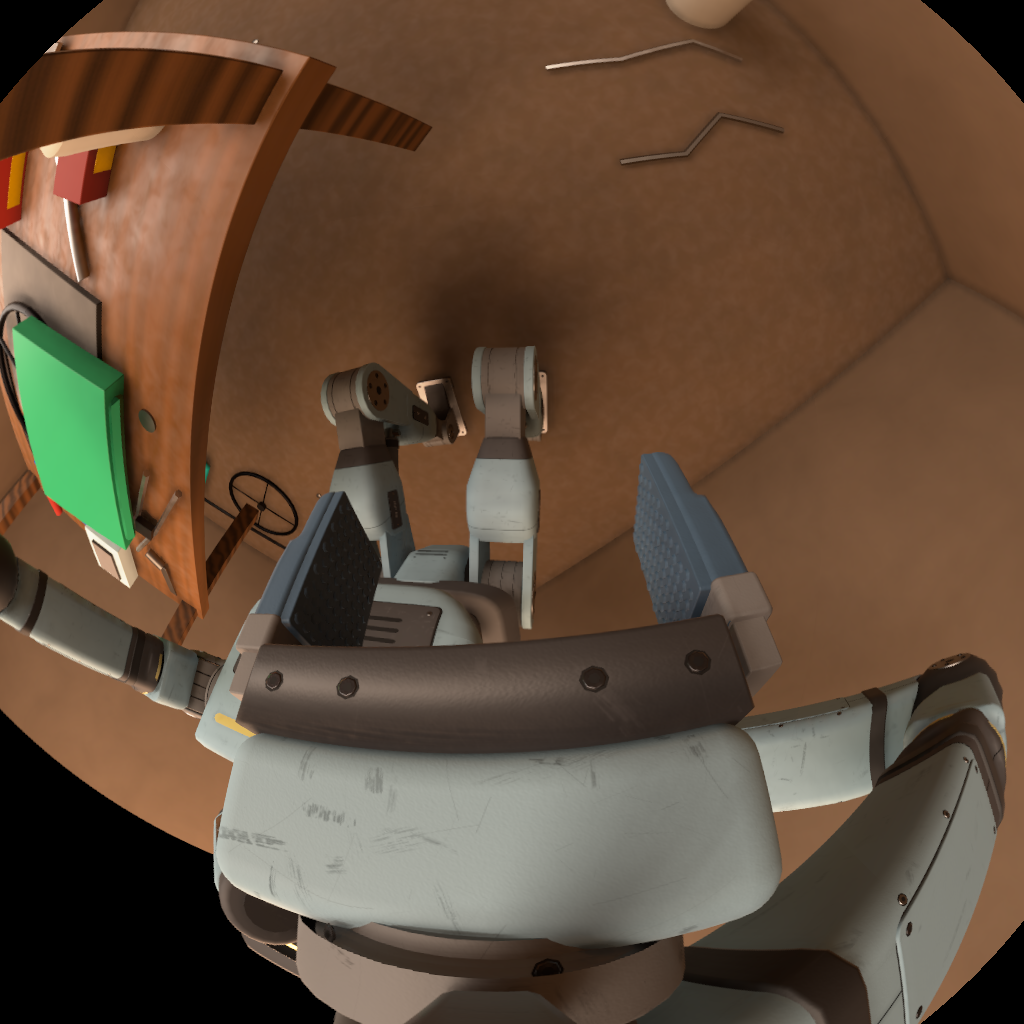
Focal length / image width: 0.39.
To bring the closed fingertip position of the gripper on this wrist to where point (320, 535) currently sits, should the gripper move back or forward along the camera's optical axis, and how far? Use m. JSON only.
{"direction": "back", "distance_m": 0.025}

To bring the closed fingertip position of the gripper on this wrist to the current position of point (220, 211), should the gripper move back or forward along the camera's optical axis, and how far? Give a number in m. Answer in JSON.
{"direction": "forward", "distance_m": 0.101}

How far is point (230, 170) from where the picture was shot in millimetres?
203

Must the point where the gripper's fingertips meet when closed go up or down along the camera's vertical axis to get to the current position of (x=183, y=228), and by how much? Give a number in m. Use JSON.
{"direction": "up", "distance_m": 0.305}

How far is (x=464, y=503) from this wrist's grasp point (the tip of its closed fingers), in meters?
1.512

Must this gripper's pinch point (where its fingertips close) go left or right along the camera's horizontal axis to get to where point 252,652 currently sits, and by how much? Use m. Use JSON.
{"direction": "left", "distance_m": 0.057}

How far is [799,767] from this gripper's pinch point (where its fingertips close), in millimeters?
312

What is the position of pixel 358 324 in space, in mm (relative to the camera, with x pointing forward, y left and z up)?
(1122, 501, 612)

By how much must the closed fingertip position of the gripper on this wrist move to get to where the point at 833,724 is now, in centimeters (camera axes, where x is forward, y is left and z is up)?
(6.9, -25.2, -16.2)

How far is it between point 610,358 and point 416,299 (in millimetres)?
620

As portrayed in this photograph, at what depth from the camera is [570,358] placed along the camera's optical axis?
1143mm

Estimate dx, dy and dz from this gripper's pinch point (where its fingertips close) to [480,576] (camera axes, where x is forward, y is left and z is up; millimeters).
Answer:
(670, 59, -131)

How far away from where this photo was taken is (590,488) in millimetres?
1493

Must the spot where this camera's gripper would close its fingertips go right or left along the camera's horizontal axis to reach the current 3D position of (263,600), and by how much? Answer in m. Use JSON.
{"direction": "left", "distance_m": 0.060}

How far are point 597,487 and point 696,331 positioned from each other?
2.264 feet

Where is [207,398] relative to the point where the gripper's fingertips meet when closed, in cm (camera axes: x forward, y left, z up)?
(30.6, 43.6, 16.6)

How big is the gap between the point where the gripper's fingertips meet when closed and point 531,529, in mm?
615

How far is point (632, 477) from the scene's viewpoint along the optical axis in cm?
142.9

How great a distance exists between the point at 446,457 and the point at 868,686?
1499mm

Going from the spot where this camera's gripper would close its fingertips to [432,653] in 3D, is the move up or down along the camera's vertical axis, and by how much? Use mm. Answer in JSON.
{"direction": "down", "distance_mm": 24}
